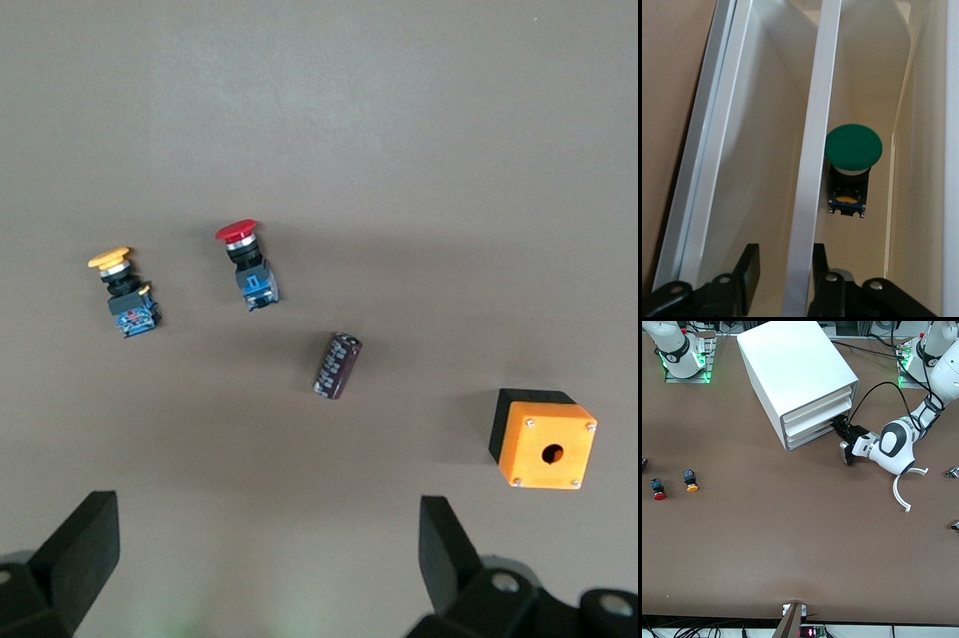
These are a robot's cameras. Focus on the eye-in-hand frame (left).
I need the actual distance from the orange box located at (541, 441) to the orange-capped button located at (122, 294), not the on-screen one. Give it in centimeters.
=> Approximately 41.9 centimetres.
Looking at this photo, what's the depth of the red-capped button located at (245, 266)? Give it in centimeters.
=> Approximately 47.0 centimetres.
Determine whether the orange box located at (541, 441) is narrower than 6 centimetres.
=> No.
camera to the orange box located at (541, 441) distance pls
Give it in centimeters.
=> Approximately 48.7 centimetres.
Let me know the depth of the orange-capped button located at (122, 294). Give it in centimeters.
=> Approximately 47.9 centimetres.
